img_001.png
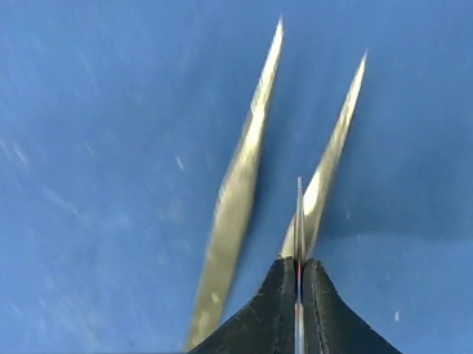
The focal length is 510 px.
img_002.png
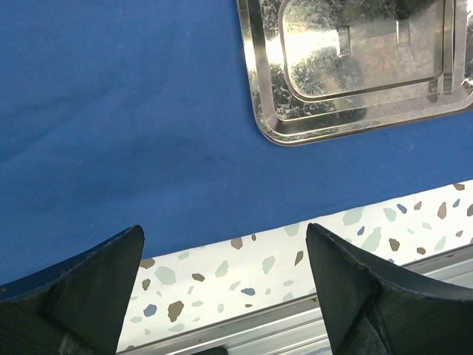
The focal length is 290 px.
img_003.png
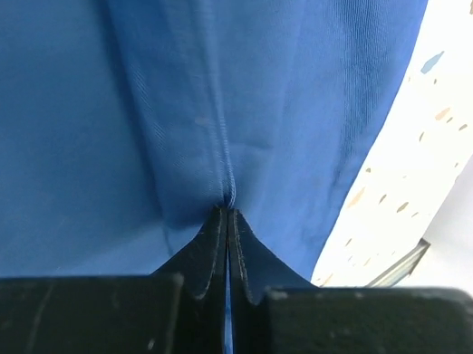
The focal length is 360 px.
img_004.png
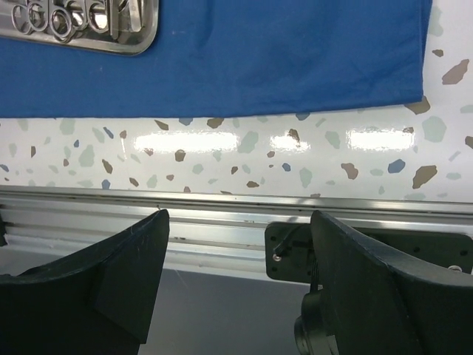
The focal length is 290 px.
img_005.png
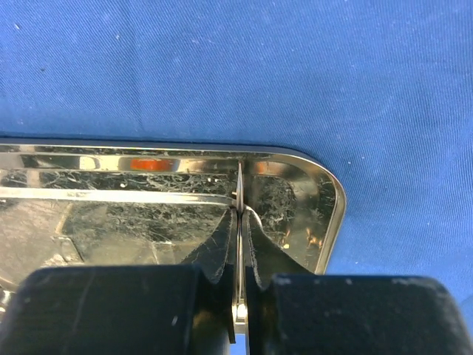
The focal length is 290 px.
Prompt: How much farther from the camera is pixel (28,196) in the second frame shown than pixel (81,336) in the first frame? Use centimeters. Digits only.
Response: 4.6

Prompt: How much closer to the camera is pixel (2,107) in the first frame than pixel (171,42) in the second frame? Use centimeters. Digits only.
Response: 7.0

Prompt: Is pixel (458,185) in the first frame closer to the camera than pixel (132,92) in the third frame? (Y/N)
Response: N

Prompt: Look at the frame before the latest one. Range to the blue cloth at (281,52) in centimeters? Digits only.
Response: 25.1

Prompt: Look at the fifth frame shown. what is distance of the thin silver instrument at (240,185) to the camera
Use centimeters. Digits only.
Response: 13.1

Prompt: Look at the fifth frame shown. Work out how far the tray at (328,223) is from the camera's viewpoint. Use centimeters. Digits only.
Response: 14.4

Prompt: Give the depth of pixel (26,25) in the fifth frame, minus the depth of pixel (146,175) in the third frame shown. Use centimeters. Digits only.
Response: -3.9

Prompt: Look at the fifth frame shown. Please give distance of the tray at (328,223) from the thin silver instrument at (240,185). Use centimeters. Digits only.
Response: 4.9

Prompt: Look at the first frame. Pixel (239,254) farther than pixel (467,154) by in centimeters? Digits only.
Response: 2.6

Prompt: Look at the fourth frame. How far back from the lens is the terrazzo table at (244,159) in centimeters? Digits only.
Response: 30.8

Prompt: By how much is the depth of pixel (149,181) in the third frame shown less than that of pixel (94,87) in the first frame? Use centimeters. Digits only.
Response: 2.1

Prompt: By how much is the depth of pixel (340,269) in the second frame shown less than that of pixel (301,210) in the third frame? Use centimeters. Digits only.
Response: 11.5

